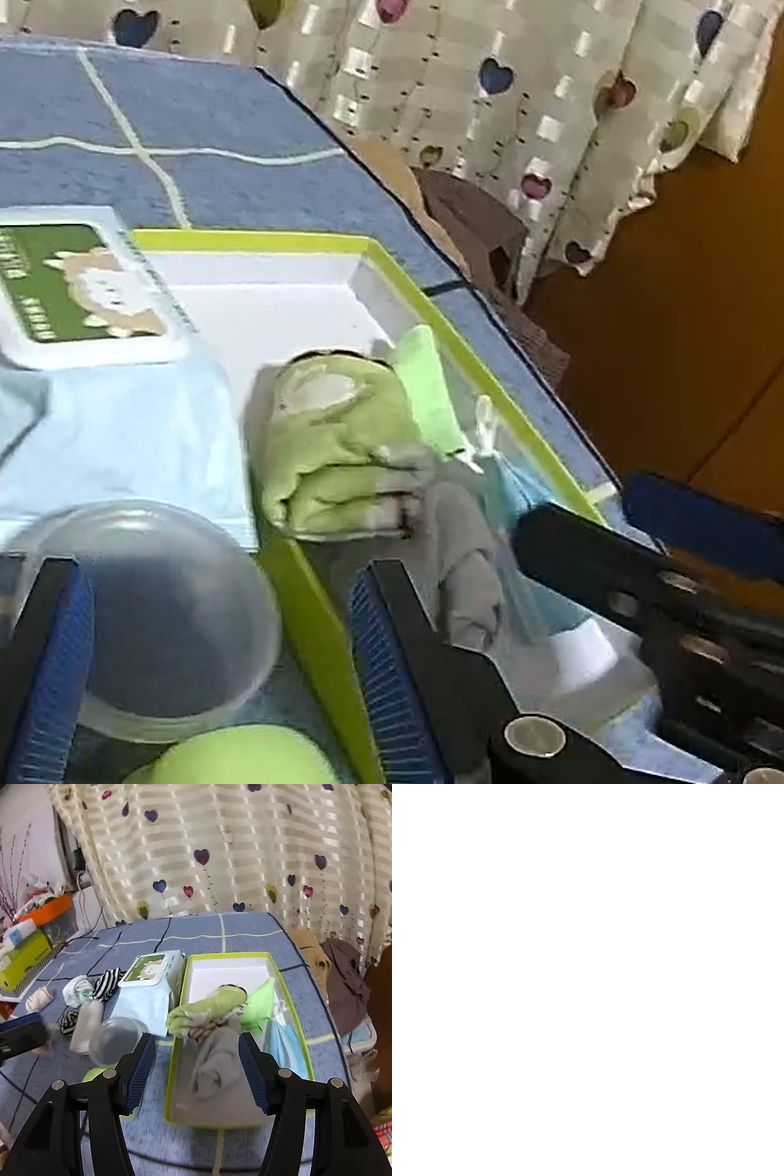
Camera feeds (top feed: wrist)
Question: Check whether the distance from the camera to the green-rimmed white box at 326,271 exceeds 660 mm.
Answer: No.

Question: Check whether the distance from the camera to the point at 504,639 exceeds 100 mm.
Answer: Yes.

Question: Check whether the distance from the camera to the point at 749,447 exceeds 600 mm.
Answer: Yes.

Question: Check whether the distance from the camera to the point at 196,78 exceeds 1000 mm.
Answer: No.

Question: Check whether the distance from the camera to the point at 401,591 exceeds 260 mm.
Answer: No.

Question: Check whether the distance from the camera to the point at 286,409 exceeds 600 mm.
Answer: No.

